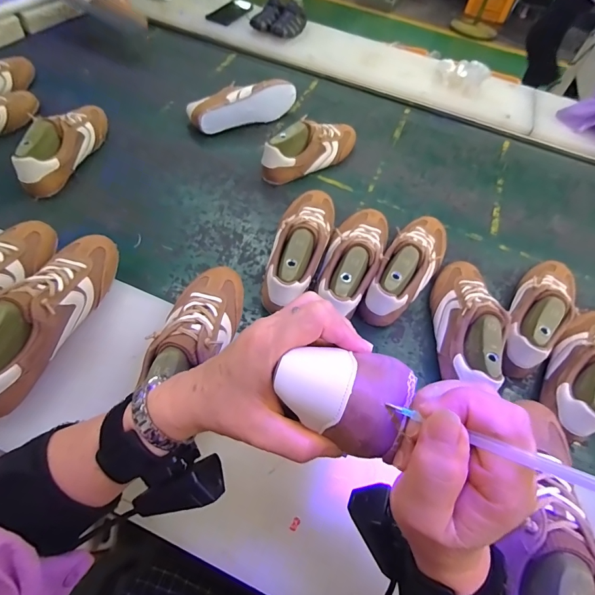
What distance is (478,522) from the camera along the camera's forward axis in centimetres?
17.1

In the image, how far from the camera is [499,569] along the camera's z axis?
225mm

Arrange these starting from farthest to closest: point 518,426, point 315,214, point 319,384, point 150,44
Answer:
1. point 150,44
2. point 315,214
3. point 319,384
4. point 518,426

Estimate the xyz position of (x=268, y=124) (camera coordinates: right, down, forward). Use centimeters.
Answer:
(-7.0, -42.3, 90.2)

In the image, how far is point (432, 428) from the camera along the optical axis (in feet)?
0.58

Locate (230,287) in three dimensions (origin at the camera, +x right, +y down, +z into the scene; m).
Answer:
(-0.091, -0.014, 0.499)

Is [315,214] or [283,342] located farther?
[315,214]

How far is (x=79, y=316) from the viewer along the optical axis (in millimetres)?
475

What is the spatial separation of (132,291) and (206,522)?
317 mm

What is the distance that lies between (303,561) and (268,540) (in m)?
0.04

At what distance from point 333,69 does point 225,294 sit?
95.3cm

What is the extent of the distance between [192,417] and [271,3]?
1.29 meters

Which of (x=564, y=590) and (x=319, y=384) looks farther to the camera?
(x=564, y=590)

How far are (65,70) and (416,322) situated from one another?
3.397 ft

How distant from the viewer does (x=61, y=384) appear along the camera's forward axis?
1.557 ft

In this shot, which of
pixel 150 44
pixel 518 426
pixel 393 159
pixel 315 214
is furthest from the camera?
pixel 150 44

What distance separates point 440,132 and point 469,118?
4.63 inches

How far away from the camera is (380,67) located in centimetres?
111.0

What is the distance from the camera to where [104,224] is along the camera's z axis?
670mm

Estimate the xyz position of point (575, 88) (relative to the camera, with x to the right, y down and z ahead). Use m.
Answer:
(1.213, -0.913, 1.606)

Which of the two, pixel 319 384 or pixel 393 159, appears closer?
pixel 319 384

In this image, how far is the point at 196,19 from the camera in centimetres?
108.4

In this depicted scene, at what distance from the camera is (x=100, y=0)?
969 mm
